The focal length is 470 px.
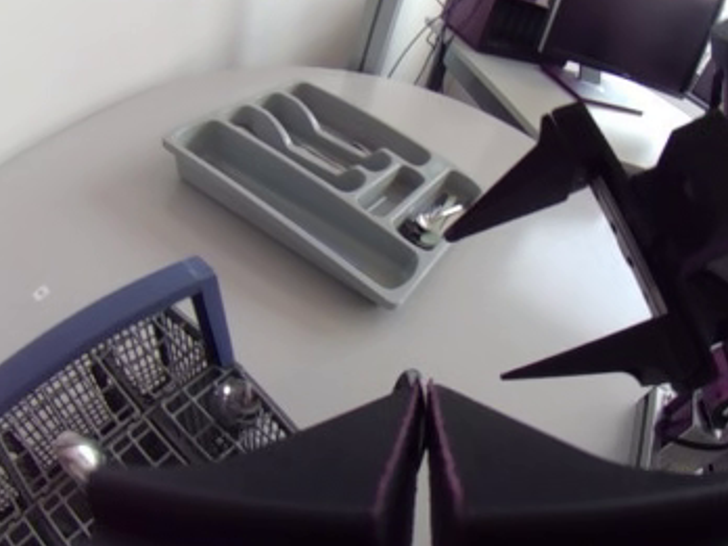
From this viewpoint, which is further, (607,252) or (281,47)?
(281,47)

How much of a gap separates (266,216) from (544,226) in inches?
16.65

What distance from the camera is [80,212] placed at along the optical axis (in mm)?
506

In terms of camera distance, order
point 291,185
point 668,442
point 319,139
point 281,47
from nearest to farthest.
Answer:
point 668,442 → point 291,185 → point 319,139 → point 281,47

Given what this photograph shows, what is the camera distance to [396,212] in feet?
1.823

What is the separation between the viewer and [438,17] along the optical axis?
54.17 inches

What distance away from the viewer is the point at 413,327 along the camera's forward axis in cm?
49.5

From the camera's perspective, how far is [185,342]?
29.0cm

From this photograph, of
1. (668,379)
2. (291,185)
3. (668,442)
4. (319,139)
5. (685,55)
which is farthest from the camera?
(685,55)

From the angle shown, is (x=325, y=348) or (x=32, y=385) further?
(x=325, y=348)

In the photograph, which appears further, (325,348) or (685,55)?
(685,55)

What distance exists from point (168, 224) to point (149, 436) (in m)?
0.336

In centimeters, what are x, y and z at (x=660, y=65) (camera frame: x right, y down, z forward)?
(89.3, -65.2, 115.5)

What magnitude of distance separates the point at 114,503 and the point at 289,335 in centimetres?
41.7

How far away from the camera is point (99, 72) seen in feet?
2.084

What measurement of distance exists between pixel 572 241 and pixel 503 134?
0.308 metres

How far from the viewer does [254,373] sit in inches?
16.52

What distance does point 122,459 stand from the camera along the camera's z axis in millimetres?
228

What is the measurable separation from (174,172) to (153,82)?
0.302 m

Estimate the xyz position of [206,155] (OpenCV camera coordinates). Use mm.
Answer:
(-217, -157, 608)

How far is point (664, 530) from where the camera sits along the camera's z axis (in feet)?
0.121

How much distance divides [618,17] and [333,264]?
1120 millimetres

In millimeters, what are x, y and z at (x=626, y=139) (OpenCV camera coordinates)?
(689, -363, 1088)
